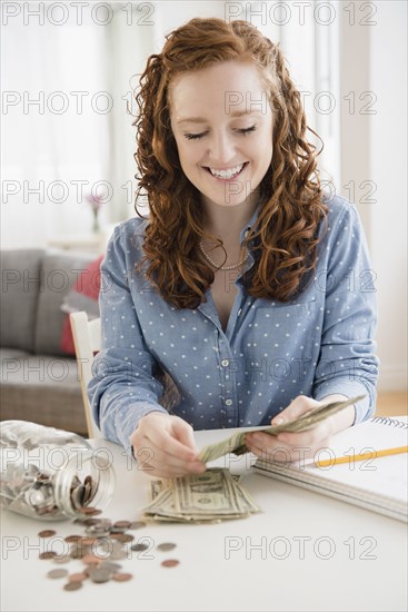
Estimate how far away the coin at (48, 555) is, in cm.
96.3
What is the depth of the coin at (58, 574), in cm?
91.5
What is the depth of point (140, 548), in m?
0.974
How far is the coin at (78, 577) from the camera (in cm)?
90.6
